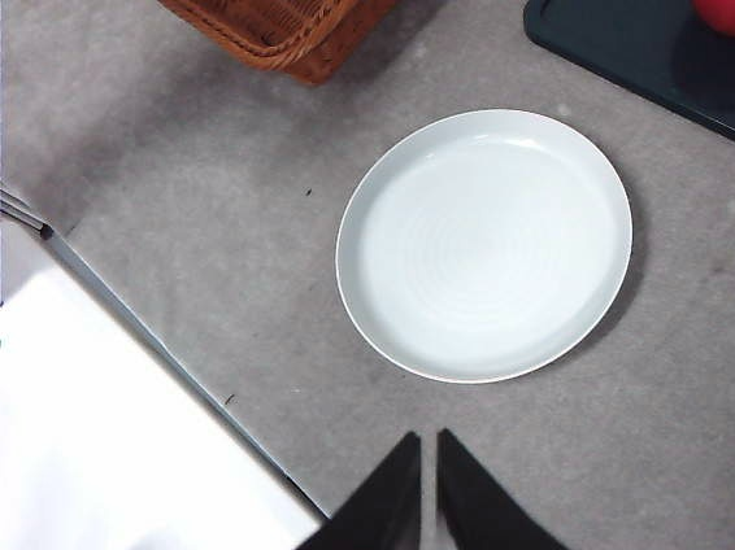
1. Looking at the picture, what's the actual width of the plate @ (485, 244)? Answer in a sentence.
The true width of the plate @ (485, 244) is 18.4 cm.
